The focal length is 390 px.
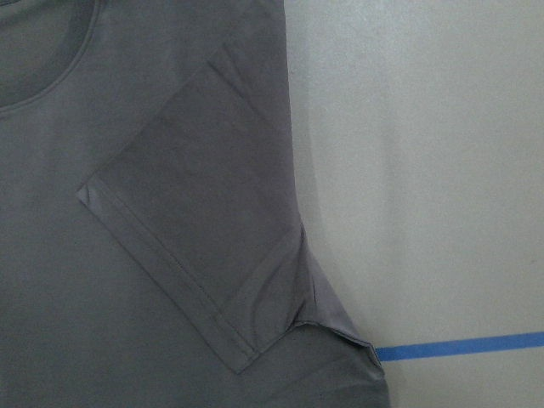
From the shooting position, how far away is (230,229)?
10.95 inches

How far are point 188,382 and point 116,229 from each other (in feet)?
0.401

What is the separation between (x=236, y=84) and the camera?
27.8 cm

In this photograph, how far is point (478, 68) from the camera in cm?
26.2

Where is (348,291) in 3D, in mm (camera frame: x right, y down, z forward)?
(53, 62, 273)

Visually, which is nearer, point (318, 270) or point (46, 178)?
point (318, 270)

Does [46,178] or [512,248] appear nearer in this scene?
[512,248]

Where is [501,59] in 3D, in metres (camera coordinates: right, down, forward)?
(0.152, -0.095, 0.260)

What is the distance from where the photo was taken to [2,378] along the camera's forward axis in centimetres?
29.9

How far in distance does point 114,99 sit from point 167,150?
2.17 inches

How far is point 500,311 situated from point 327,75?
7.78 inches

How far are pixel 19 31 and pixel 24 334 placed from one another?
0.751 ft

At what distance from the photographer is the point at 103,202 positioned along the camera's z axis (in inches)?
11.37

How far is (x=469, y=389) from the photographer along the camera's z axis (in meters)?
0.265

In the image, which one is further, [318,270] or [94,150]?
[94,150]

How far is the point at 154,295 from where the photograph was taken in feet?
0.937

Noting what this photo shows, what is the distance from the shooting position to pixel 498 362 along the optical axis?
26.2cm

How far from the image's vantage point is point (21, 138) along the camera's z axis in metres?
0.295

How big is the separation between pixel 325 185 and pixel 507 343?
0.161m

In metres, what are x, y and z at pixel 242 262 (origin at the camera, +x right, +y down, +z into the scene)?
(-0.021, 0.042, 0.276)

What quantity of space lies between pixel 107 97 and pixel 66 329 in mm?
175
